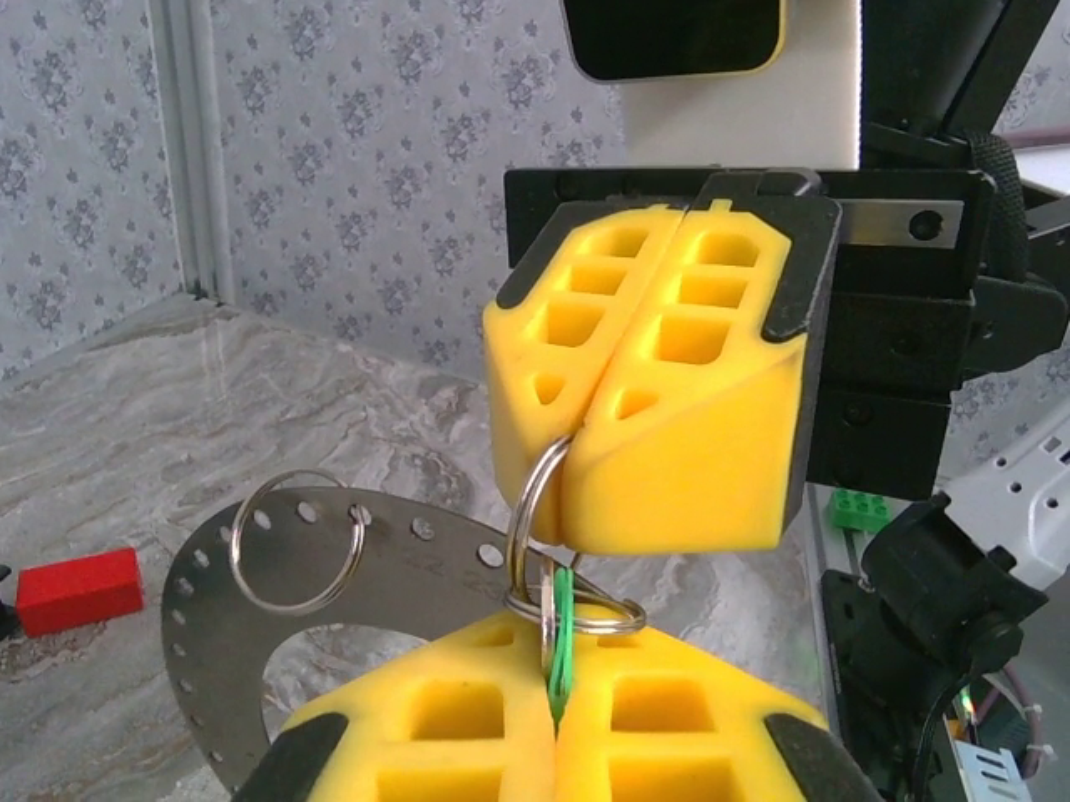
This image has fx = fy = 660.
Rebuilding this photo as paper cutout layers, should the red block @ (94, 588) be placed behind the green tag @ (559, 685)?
yes

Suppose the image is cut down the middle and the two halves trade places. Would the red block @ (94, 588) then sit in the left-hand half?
no

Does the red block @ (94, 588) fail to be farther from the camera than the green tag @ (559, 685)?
no

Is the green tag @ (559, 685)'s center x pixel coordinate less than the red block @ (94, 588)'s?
no

